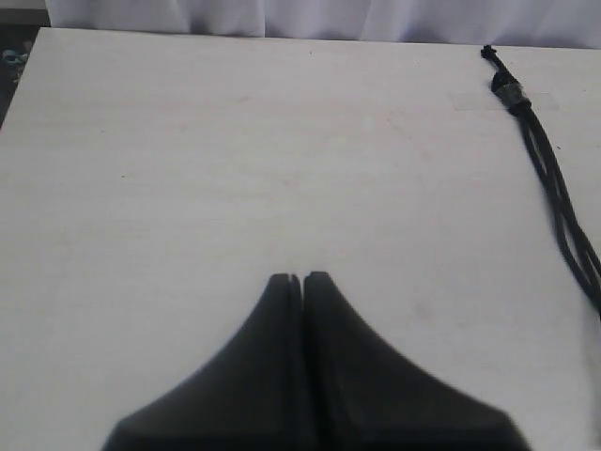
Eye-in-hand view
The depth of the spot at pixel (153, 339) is 37 centimetres.
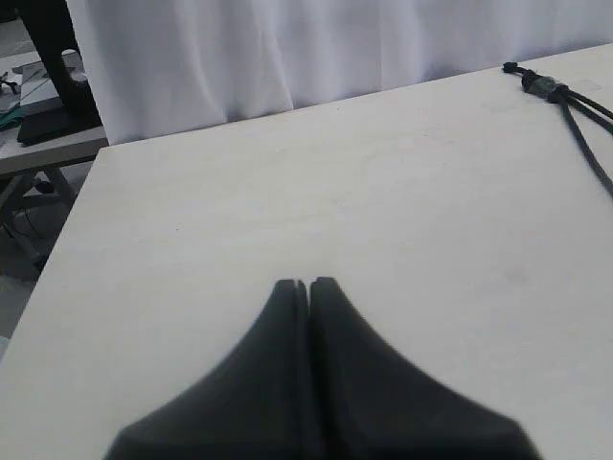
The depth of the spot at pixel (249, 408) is 6 centimetres.
